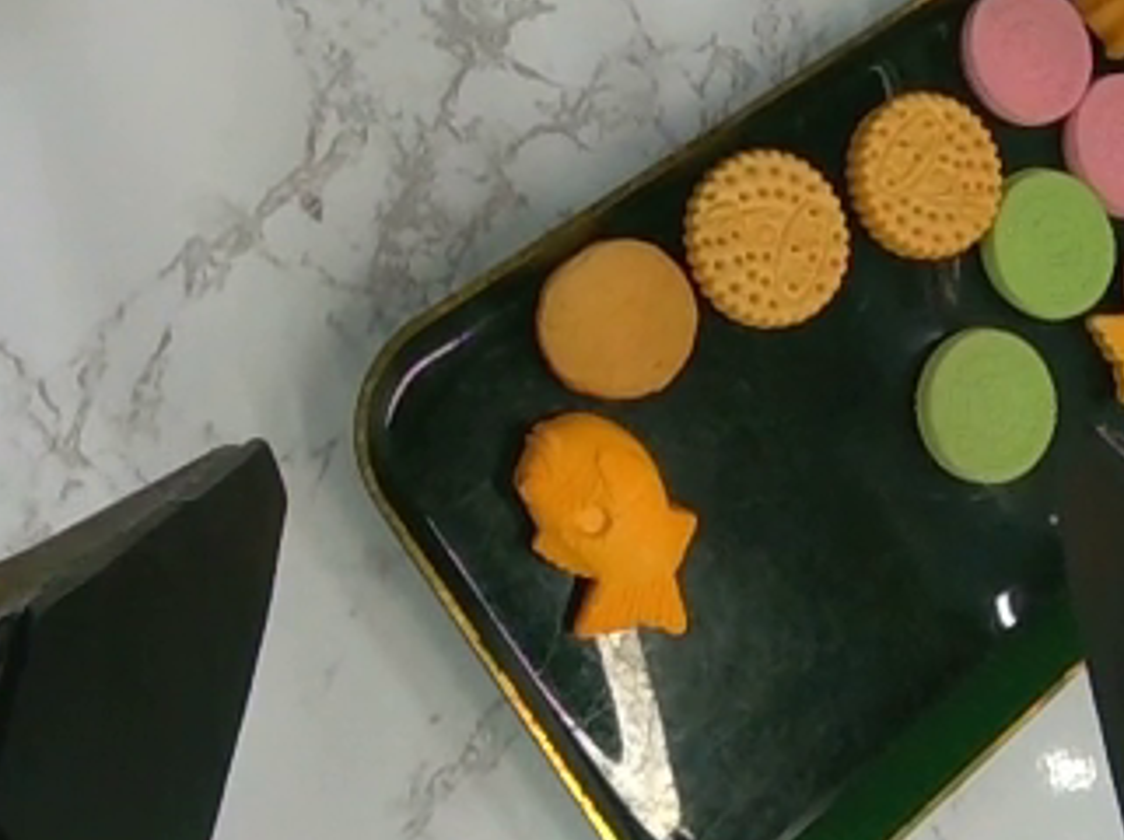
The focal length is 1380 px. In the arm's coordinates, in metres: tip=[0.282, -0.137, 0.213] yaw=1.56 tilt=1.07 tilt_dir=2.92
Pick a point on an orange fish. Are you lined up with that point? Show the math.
Orange fish: at (607, 526)
Spot straight below the gripper: (391, 495)
Gap right in the image ≈ 0.054 m
Gap up in the image ≈ -0.007 m
Image right, in the arm's axes = (cos(yaw), sin(yaw)) = (cos(1.56), sin(1.56)) = (0.011, 1.000)
Image up, in the arm's axes = (-sin(yaw), cos(yaw)) = (-1.000, 0.011)
Move = gap right × image right + gap up × image up = 0.054 × (0.011, 1.000) + (-0.007) × (-1.000, 0.011) = (0.008, 0.054) m
New position = tip + move = (0.282, -0.137) + (0.008, 0.054) = (0.290, -0.083) m
Distance to move = √(0.008² + 0.054²) = 0.055 m
Lined up (within 0.02 m)? 0.055 ≥ 0.02, so no
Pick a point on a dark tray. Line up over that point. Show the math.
Dark tray: at (880, 621)
Spot straight below the gripper: (391, 495)
Gap right in the image ≈ 0.140 m
Gap up in the image ≈ -0.033 m
Image right, in the arm's axes = (cos(yaw), sin(yaw)) = (cos(1.56), sin(1.56)) = (0.011, 1.000)
Image up, in the arm's axes = (-sin(yaw), cos(yaw)) = (-1.000, 0.011)
Move = gap right × image right + gap up × image up = 0.140 × (0.011, 1.000) + (-0.033) × (-1.000, 0.011) = (0.035, 0.140) m
New position = tip + move = (0.282, -0.137) + (0.035, 0.140) = (0.317, 0.003) m
Distance to move = √(0.035² + 0.140²) = 0.144 m
Lined up already (within 0.02 m)? 0.144 ≥ 0.02, so no
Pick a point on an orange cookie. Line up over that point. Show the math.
Orange cookie: at (926, 159)
Spot straight below the gripper: (391, 495)
Gap right in the image ≈ 0.149 m
Gap up in the image ≈ 0.095 m
Image right, in the arm's axes = (cos(yaw), sin(yaw)) = (cos(1.56), sin(1.56)) = (0.011, 1.000)
Image up, in the arm's axes = (-sin(yaw), cos(yaw)) = (-1.000, 0.011)
Move = gap right × image right + gap up × image up = 0.149 × (0.011, 1.000) + 0.095 × (-1.000, 0.011) = (-0.093, 0.150) m
New position = tip + move = (0.282, -0.137) + (-0.093, 0.150) = (0.189, 0.013) m
Distance to move = √((-0.093)² + 0.150²) = 0.176 m
Lined up already (within 0.02 m)? 0.176 ≥ 0.02, so no
